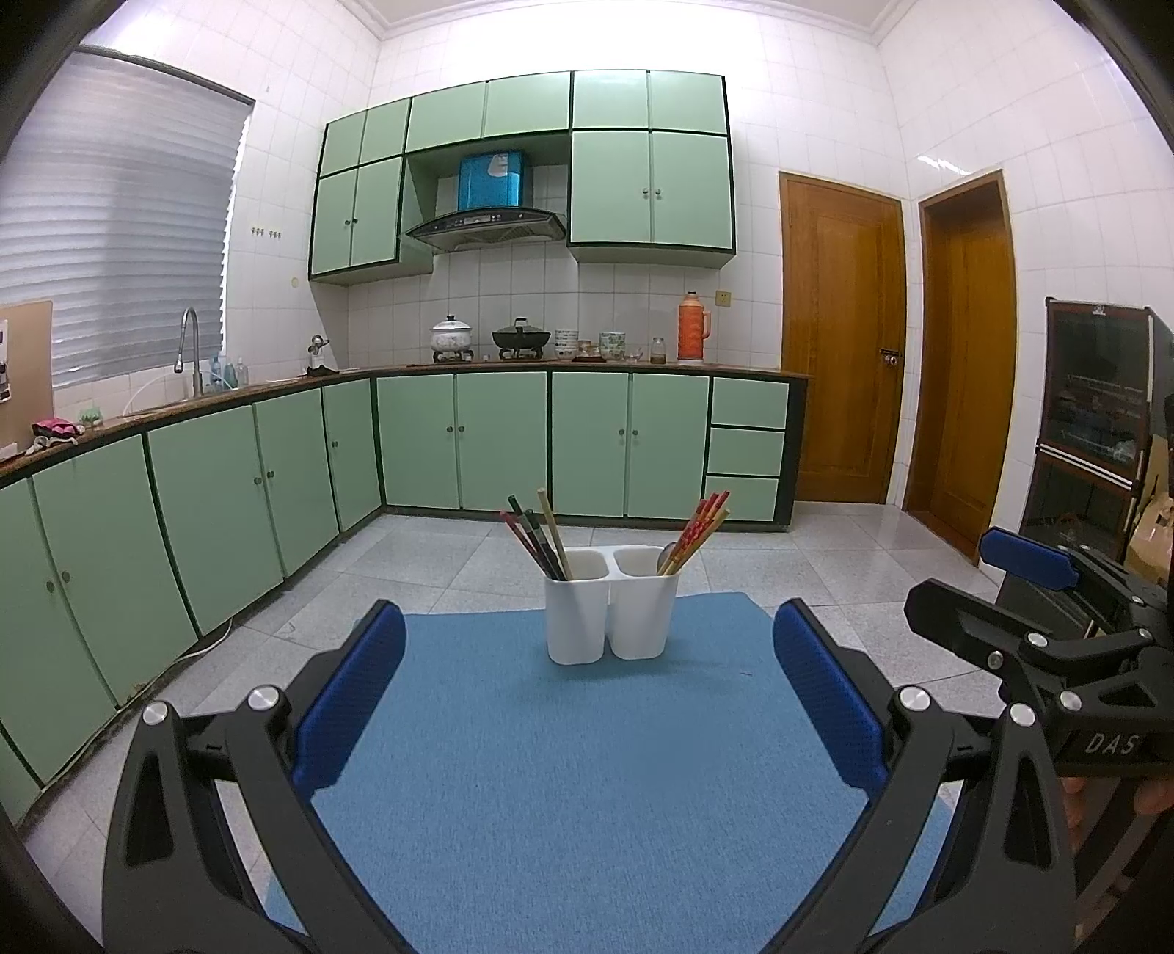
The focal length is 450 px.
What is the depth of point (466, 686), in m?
0.443
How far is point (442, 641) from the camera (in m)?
0.518
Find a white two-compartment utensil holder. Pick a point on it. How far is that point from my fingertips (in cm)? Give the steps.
Where the fingertips would meet: at (588, 599), depth ~ 13.1 cm
White two-compartment utensil holder: at (617, 597), depth ~ 47.0 cm
Ahead = object depth - fingertip depth = 47.0 - 13.1 = 33.9 cm
Right of the fingertips ~ 3.0 cm
Down from the fingertips ~ 8.9 cm
Distance = sqrt(ahead**2 + right**2 + down**2) = sqrt(33.9**2 + 3.0**2 + 8.9**2) = 35.2 cm
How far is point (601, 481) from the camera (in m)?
2.098
